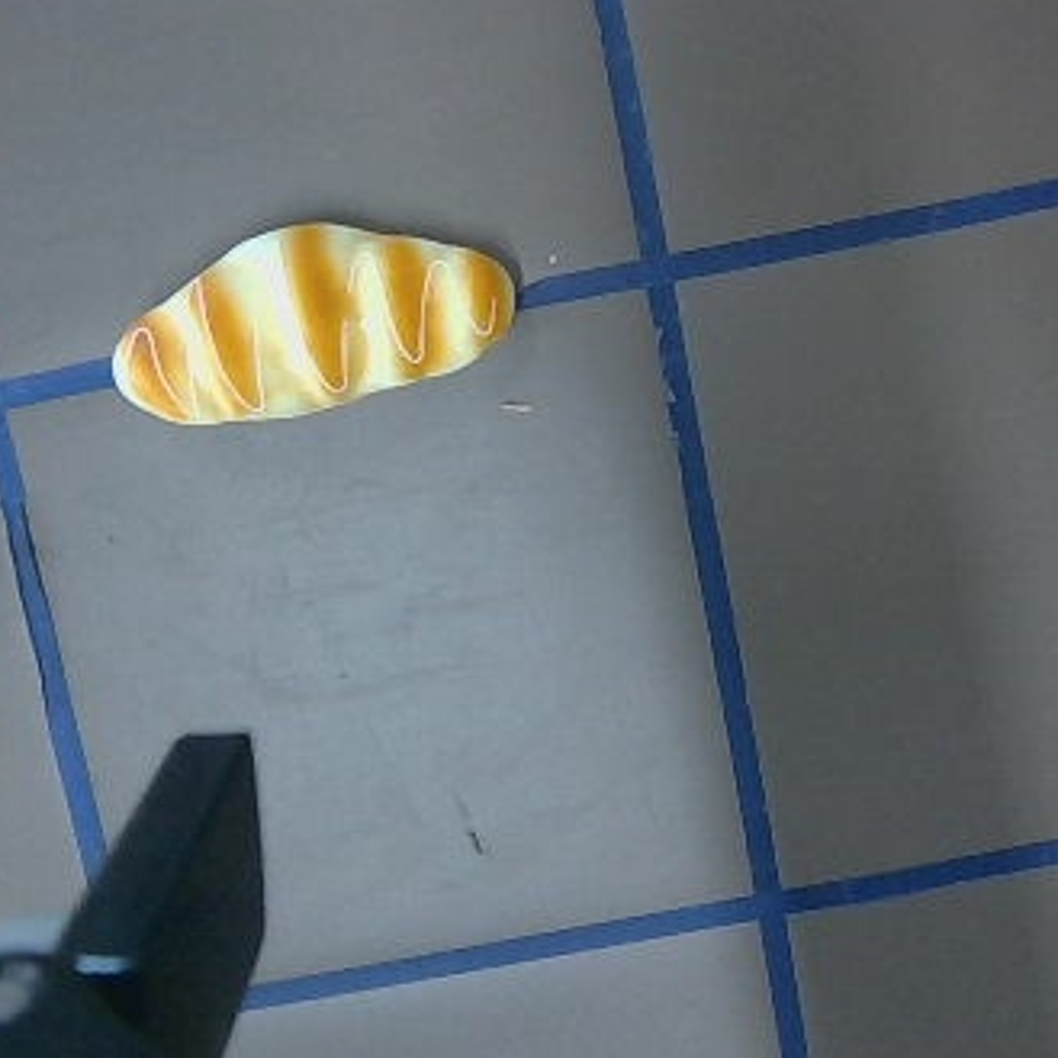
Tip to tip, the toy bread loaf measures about 5 inches.
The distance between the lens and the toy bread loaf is 20 inches.
